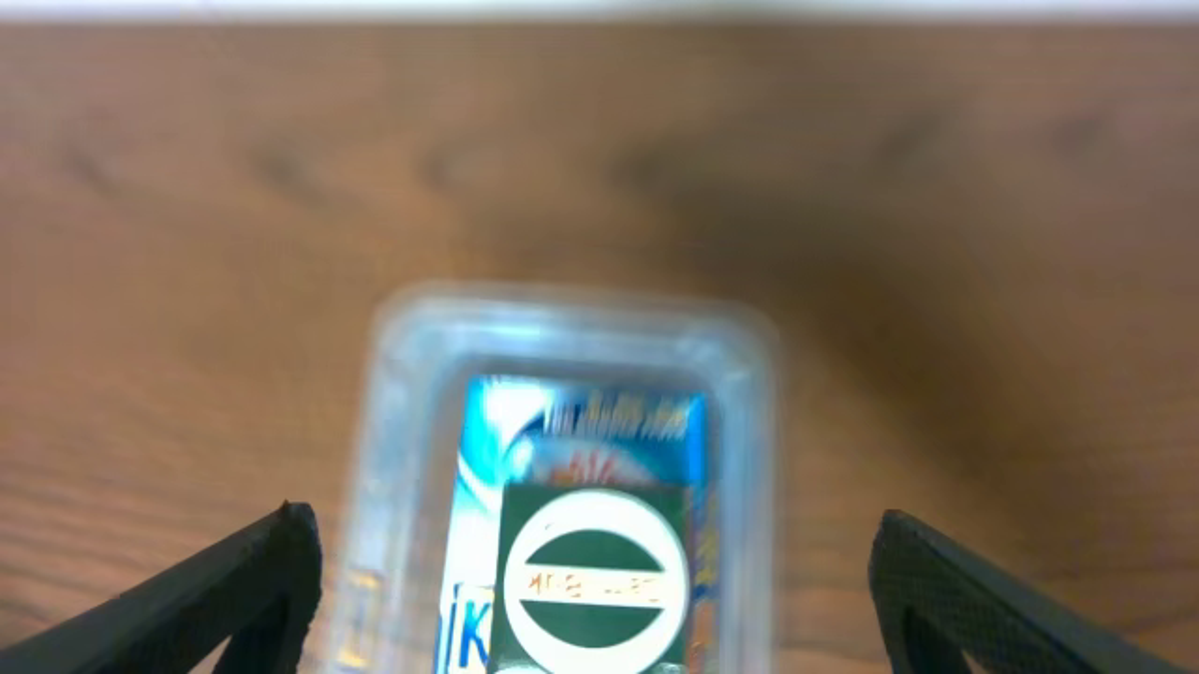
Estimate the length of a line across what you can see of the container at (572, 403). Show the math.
Real size ≈ 20.1 cm
Edges: (352, 478), (772, 481)
Apparent size = √((772 - 352)² + (481 - 478)²) = 420 px
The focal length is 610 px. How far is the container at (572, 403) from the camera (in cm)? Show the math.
Depth = focal length × real size / apparent size = 610 × 20.1 / 420 = 29.2 cm
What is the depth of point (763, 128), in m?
0.33
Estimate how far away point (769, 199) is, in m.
0.32
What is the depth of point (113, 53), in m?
0.35
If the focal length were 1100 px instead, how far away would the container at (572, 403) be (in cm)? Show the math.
Depth = focal length × real size / apparent size = 1100 × 20.1 / 420 = 52.6 cm
